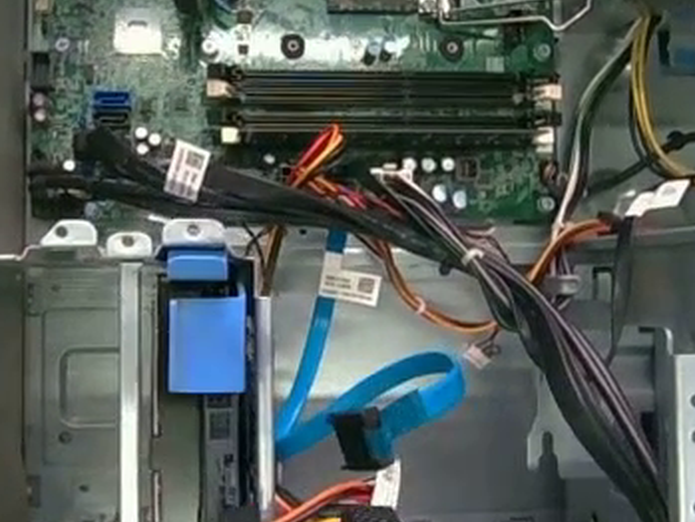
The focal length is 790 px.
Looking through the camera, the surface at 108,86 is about 13.6 in away.
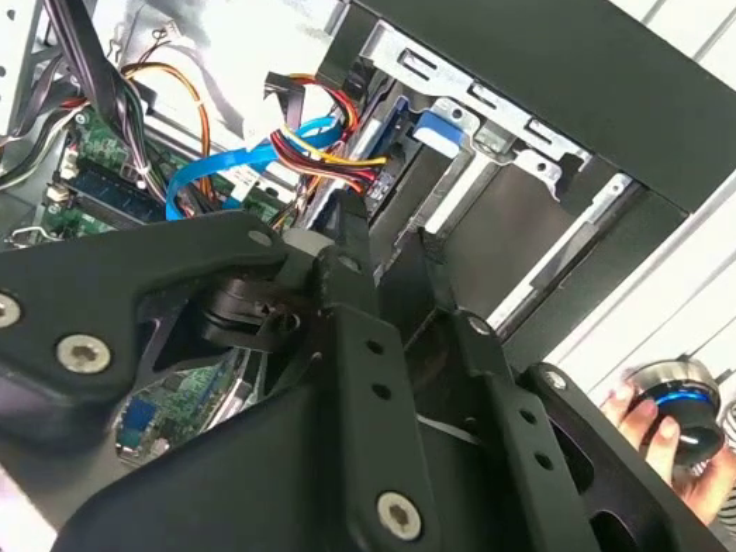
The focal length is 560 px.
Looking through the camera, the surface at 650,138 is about 6.9 in away.
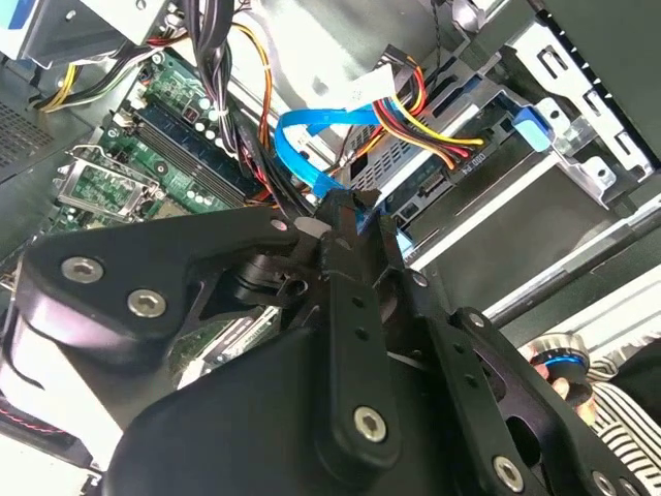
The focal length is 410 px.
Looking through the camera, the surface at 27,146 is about 10.6 in away.
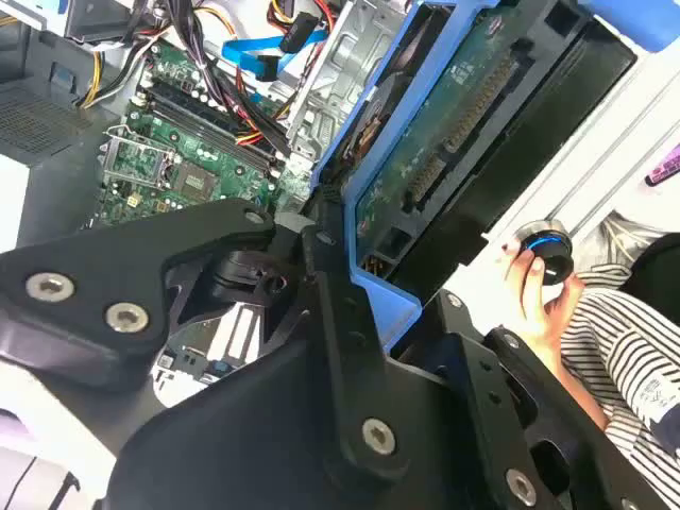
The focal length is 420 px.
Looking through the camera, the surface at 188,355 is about 17.3 in away.
